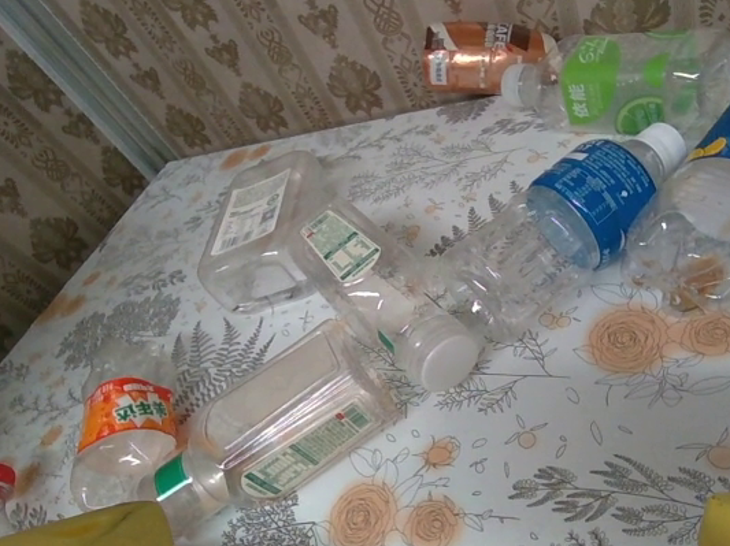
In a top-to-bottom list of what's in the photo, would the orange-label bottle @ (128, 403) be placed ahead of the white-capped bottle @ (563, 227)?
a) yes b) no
b
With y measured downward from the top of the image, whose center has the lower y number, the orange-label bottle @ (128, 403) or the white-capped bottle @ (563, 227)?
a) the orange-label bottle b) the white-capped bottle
b
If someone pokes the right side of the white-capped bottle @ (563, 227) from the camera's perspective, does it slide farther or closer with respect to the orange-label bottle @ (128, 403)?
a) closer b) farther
a
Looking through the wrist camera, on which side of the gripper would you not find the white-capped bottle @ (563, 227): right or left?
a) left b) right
a
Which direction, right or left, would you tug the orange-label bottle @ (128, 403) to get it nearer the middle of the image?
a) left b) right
b
